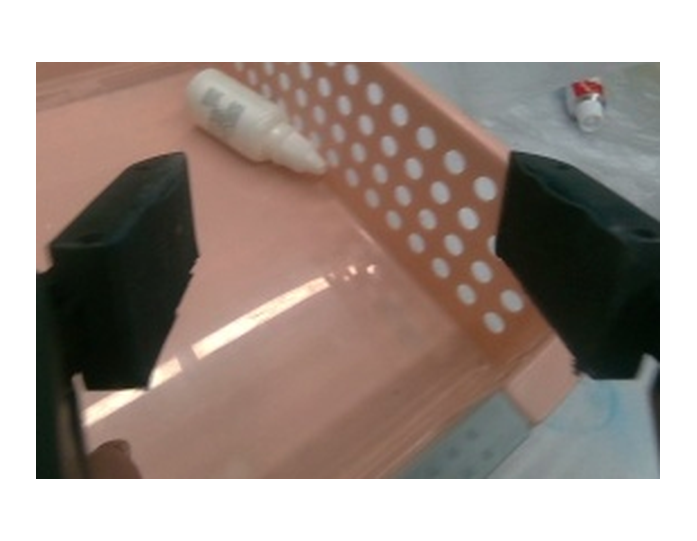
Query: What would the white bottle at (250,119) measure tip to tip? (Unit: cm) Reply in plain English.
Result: It comes to about 8.3 cm.
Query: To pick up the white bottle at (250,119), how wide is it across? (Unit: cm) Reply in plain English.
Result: I'd estimate 3.0 cm.
